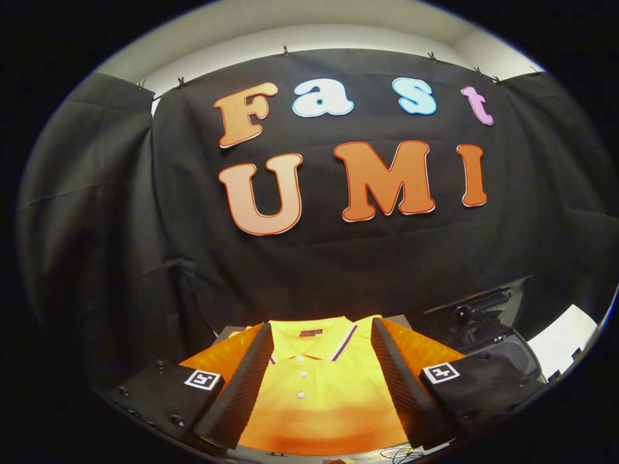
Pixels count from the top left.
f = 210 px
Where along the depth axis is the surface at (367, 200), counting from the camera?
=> 74.6 centimeters
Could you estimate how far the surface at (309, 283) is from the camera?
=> 82.9 centimeters
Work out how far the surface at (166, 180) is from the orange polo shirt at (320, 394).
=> 95.2 centimeters
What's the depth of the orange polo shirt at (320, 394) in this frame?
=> 21.4 centimeters
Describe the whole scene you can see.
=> Through a round fisheye view, your two gripper fingers, each with a square black-and-white marker nearby, reach in from the bottom on either side of a collared garment. Behind them hangs a wrinkled black cloth decorated with colorful letters, with a pale wall and ceiling showing above it.
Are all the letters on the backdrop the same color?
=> No, the letters come in several colors.
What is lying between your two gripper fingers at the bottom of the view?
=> A yellow-orange polo shirt
